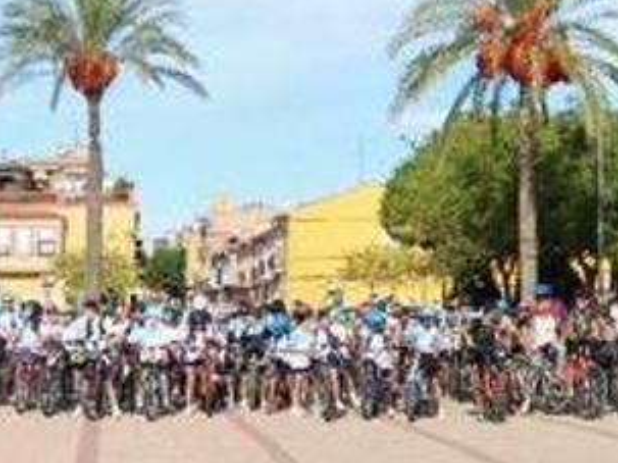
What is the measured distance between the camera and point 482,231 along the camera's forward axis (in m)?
67.9

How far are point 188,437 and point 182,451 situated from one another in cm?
220

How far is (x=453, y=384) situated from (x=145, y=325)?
5.02 metres

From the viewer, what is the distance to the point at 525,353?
27953 millimetres

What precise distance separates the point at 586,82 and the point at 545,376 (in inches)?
481

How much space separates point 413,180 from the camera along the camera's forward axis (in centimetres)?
7377

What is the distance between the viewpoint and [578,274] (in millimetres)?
72591

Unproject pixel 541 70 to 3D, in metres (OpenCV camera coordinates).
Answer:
(4.29, -2.99, 38.67)

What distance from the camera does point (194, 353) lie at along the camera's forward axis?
2845 centimetres

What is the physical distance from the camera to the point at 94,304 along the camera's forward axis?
2954 cm

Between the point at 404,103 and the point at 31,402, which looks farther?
the point at 404,103

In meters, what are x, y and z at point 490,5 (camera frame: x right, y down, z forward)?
(3.39, -4.26, 39.03)

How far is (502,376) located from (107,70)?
57.5 ft

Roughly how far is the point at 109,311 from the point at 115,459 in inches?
359

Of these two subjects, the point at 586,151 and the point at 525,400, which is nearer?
the point at 525,400

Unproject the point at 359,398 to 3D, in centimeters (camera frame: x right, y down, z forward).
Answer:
(68, 225, 2803)

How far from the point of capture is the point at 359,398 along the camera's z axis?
28030 millimetres

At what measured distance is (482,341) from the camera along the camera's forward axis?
2801cm

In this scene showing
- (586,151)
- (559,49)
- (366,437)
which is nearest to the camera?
(366,437)

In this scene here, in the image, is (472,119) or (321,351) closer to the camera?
(321,351)

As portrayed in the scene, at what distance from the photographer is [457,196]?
224 feet

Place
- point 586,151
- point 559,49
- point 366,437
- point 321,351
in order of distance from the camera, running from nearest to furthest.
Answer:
point 366,437 → point 321,351 → point 559,49 → point 586,151

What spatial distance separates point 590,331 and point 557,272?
4527cm
